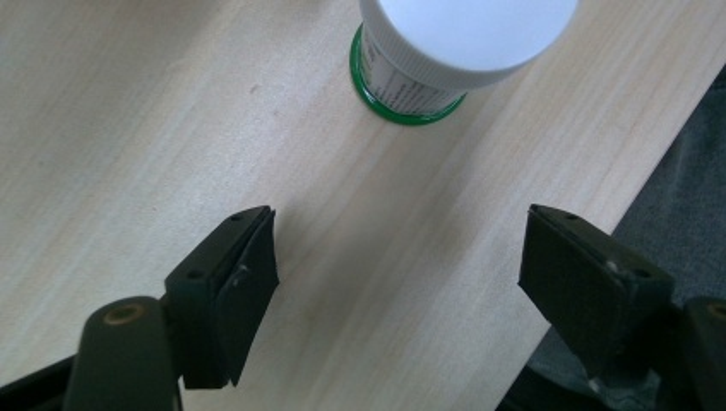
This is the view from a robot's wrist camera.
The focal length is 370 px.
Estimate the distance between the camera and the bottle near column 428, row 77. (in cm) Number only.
7.1
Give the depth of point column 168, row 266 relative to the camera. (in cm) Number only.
11.4
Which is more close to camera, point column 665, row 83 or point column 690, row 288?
point column 665, row 83
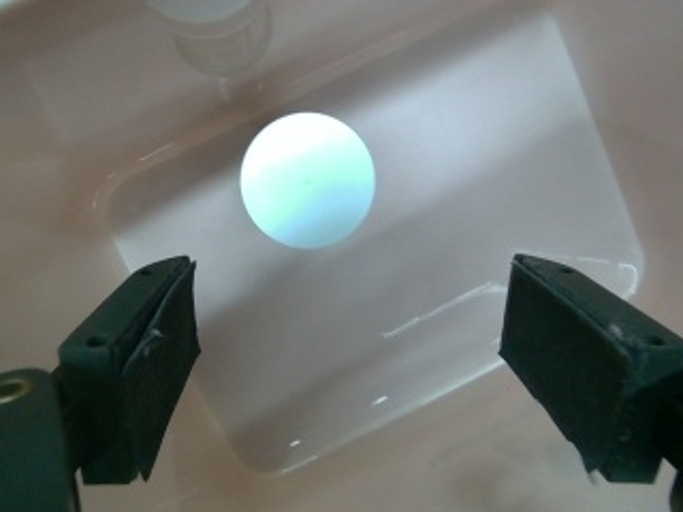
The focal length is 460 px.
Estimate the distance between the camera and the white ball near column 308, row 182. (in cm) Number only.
13.4
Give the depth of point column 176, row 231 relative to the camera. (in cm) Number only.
18.2
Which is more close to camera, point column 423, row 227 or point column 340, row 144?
point column 340, row 144
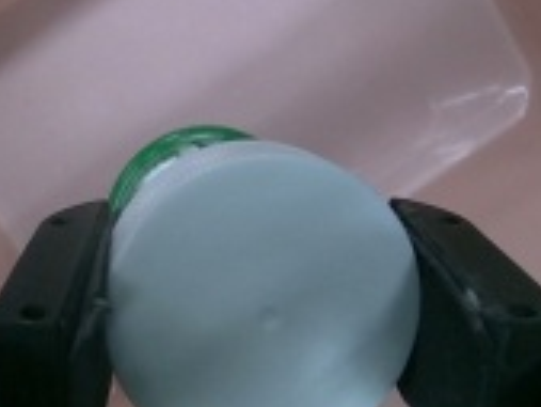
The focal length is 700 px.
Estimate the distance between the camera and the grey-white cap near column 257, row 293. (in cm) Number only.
8.9
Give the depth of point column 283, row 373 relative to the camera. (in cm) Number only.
9.1
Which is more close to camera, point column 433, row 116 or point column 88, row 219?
point column 88, row 219
